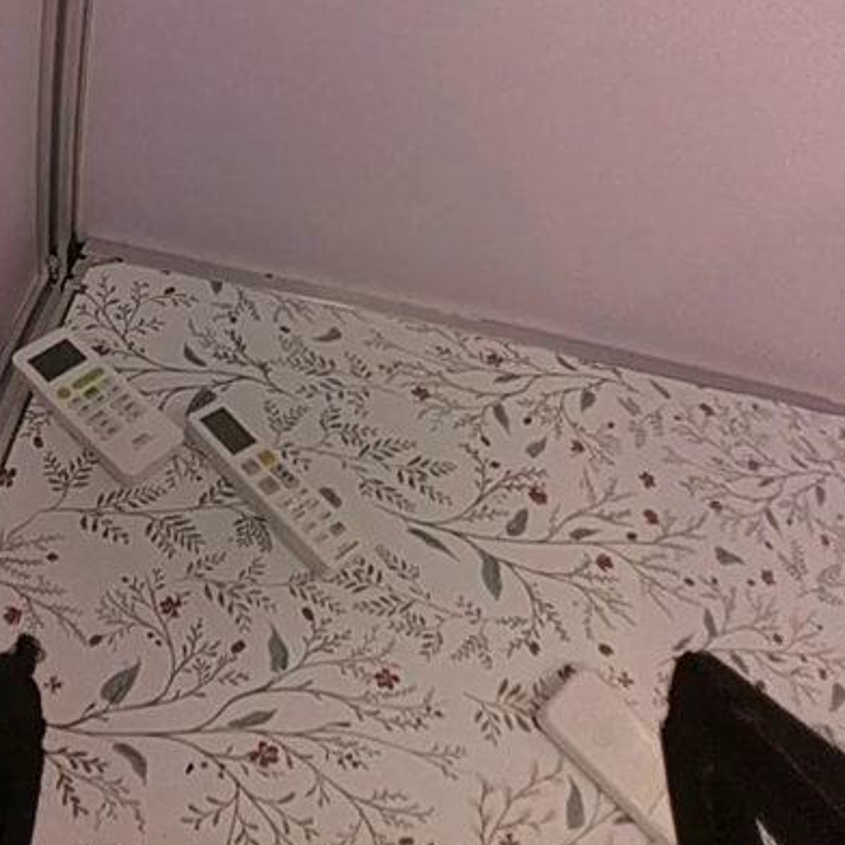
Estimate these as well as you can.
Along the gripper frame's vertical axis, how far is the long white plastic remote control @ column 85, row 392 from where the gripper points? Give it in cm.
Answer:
16.4 centimeters down
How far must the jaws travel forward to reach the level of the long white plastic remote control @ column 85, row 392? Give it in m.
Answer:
0.365 meters
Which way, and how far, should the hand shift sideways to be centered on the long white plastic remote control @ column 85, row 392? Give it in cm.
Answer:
18.8 centimeters left
